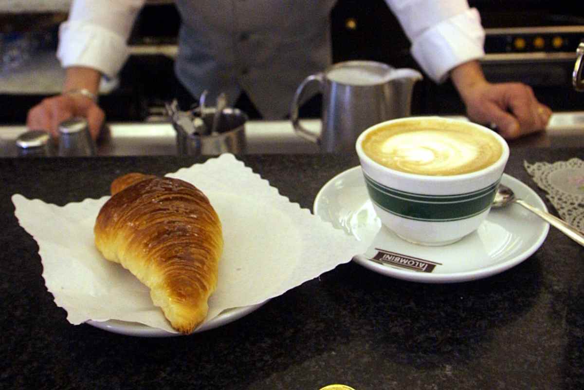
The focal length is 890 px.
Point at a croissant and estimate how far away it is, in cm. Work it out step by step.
Pixel: (163, 242)
Edge pixels: (125, 175), (205, 316)
Span in pixels = sqrt((205 - 125)^2 + (316 - 175)^2) = 162 px
Actual span: about 10.3 cm
Distance = focal length * actual span / span in pixels = 890 * 10.3 / 162 = 56.6 cm
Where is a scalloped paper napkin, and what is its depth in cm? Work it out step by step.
Pixel: (246, 257)
Edge pixels: (41, 260), (365, 245)
Span in pixels = sqrt((365 - 41)^2 + (260 - 245)^2) = 324 px
Actual span: about 21.4 cm
Distance = focal length * actual span / span in pixels = 890 * 21.4 / 324 = 58.8 cm
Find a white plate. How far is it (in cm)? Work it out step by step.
Pixel: (434, 261)
Edge pixels: (315, 214), (537, 247)
Span in pixels = sqrt((537 - 315)^2 + (247 - 214)^2) = 224 px
Actual span: about 15.5 cm
Distance = focal length * actual span / span in pixels = 890 * 15.5 / 224 = 61.6 cm
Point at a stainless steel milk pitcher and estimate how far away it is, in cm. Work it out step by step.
Pixel: (355, 100)
Edge pixels: (294, 127), (418, 72)
Span in pixels = sqrt((418 - 294)^2 + (127 - 72)^2) = 136 px
Actual span: about 12.5 cm
Distance = focal length * actual span / span in pixels = 890 * 12.5 / 136 = 81.8 cm
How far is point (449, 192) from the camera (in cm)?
57.1
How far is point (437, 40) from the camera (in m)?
0.98
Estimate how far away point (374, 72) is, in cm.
83.6
